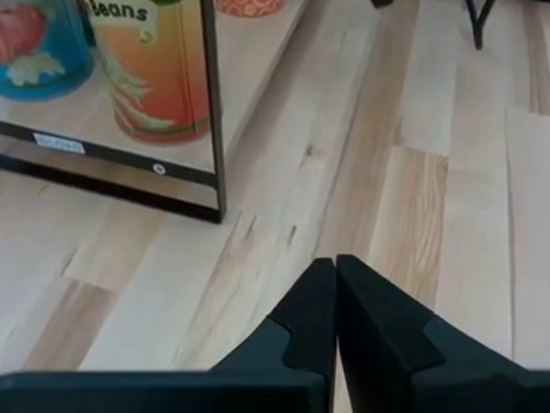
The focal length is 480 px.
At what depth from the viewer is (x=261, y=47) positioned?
36.4cm

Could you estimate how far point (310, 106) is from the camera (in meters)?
0.40

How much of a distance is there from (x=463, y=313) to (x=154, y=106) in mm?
215

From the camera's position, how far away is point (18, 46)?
281 millimetres

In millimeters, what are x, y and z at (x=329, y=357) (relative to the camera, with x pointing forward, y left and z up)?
(64, -7, -20)

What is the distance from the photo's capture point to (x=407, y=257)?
303 mm

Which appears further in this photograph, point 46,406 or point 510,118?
point 510,118

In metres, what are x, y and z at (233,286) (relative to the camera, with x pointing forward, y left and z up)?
(0.285, 0.024, -0.047)

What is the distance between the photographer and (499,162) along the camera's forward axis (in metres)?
0.36

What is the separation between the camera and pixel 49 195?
32.2cm

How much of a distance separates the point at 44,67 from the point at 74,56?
0.02 metres

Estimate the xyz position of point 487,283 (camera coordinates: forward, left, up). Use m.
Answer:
(0.293, -0.132, -0.048)

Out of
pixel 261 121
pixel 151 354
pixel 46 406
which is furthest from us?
pixel 261 121

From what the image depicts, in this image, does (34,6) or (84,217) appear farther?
(84,217)

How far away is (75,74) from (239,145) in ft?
0.40

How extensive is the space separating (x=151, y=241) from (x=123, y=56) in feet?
0.38

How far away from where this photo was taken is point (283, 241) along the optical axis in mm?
307

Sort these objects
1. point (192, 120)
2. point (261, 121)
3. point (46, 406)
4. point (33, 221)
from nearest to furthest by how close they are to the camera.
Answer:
point (46, 406) < point (192, 120) < point (33, 221) < point (261, 121)

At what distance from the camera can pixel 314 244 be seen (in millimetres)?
307

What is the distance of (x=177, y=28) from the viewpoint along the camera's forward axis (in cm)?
23.2

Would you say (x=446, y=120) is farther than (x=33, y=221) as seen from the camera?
Yes

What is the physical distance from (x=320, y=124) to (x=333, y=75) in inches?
2.75

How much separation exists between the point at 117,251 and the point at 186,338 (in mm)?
73
